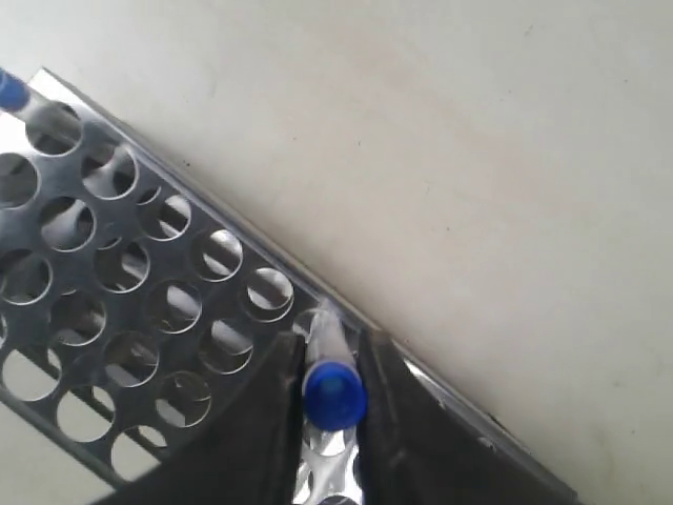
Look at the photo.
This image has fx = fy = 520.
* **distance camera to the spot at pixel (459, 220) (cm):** 29.4
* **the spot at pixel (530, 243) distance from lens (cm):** 29.6
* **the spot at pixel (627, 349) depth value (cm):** 29.8
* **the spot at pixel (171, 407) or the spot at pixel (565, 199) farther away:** spot at pixel (565, 199)
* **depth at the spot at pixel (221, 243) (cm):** 20.8
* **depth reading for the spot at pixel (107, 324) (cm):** 20.2
